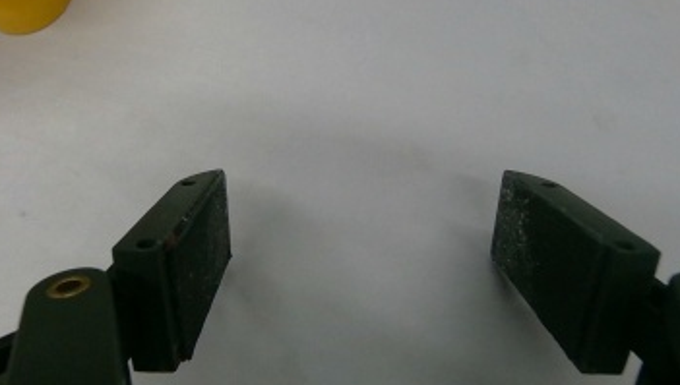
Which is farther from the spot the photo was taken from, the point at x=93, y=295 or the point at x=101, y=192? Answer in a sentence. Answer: The point at x=101, y=192 is deeper.
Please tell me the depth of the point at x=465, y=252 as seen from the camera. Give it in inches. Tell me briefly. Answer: Close to 4.3 in.
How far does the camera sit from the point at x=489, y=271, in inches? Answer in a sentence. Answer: It's roughly 4.3 in from the lens.
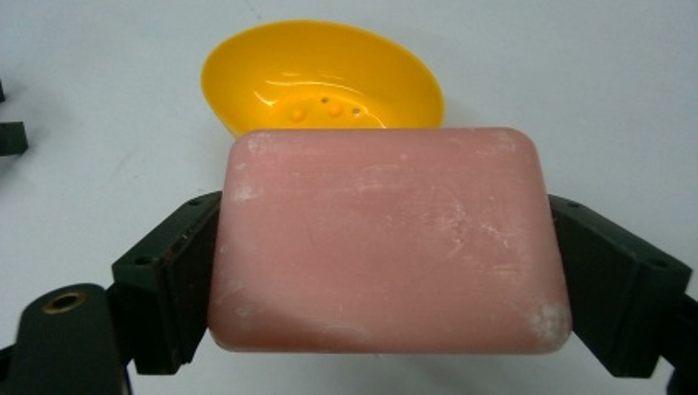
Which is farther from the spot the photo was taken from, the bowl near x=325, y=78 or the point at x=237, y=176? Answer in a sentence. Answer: The bowl near x=325, y=78 is deeper.
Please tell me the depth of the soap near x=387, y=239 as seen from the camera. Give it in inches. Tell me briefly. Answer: Close to 2.9 in.
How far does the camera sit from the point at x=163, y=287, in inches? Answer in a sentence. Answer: It's roughly 2.5 in from the lens.
